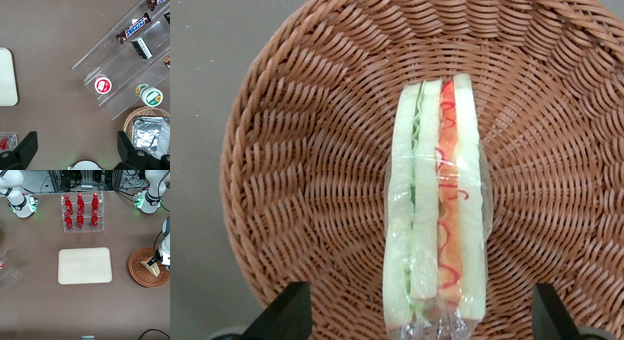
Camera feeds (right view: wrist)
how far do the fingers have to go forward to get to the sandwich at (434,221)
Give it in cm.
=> Around 2.6 cm forward.
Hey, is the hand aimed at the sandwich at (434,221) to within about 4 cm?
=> yes
